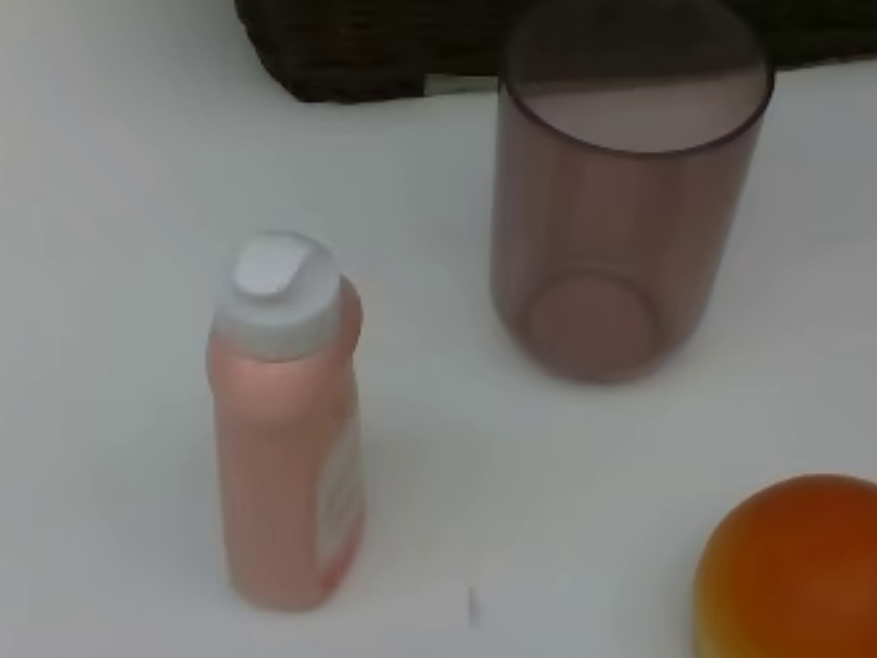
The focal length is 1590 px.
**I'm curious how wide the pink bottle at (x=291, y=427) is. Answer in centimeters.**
3.5 cm

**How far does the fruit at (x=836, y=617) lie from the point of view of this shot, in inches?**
14.5 in

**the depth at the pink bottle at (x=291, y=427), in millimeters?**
350 mm

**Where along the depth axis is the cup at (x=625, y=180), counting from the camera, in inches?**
15.1 in

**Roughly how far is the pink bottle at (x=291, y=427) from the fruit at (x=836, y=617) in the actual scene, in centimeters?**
13.3 cm

